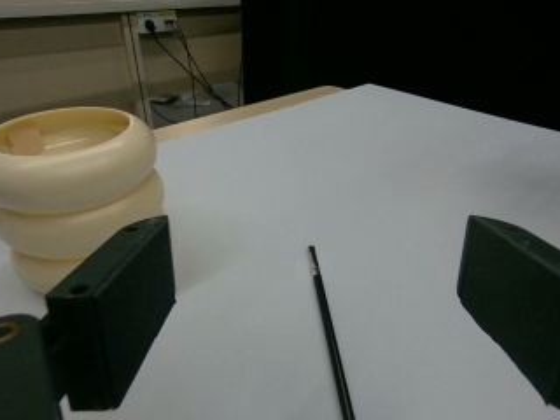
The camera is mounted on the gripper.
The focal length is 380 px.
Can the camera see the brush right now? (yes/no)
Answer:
Yes
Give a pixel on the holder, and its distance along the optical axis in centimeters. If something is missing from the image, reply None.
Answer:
65,188, 19.8 cm
